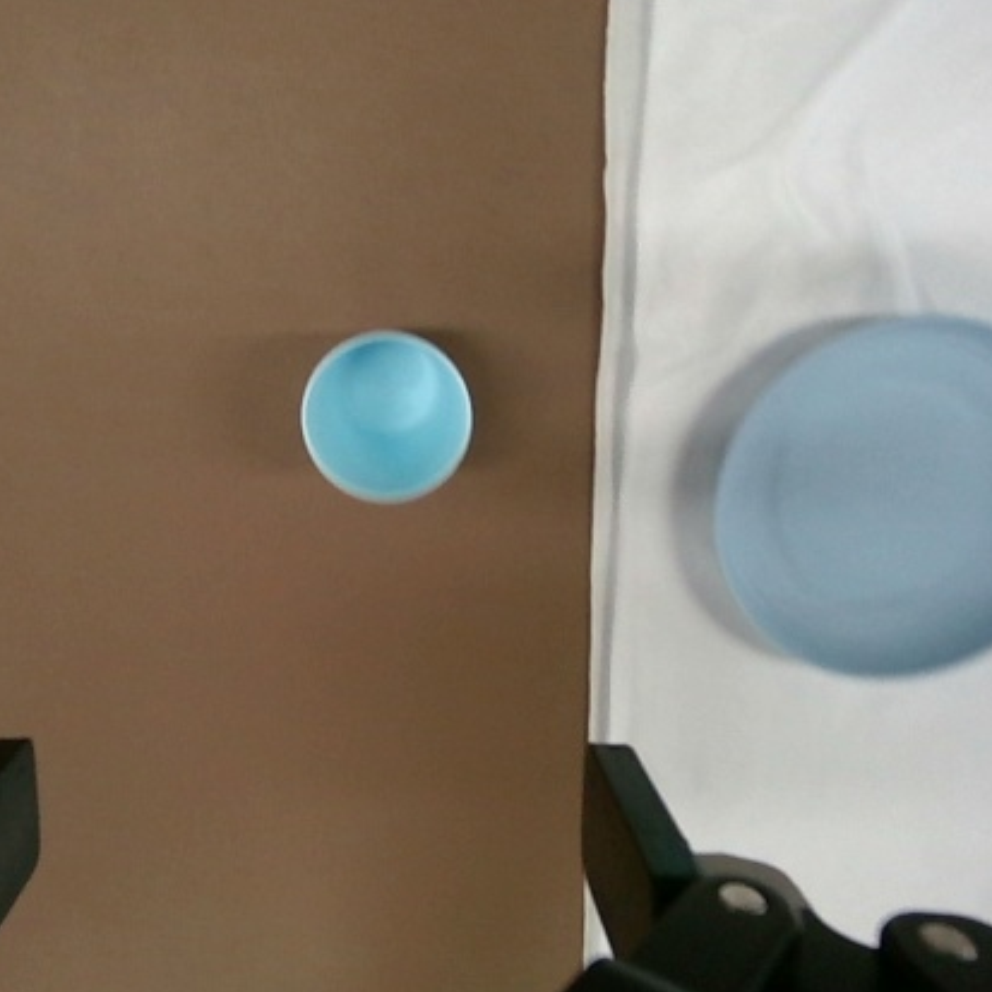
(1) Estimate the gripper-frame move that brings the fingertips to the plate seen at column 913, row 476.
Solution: Right 29.9 centimetres, then up 1.7 centimetres, then forward 32.9 centimetres.
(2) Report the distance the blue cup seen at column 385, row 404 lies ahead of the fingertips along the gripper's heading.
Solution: 32.4 centimetres.
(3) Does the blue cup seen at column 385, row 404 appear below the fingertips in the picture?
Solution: No.
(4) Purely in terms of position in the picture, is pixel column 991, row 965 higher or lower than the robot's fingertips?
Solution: Lower.
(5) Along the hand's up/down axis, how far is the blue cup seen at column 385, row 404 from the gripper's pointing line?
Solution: Up 5.5 centimetres.
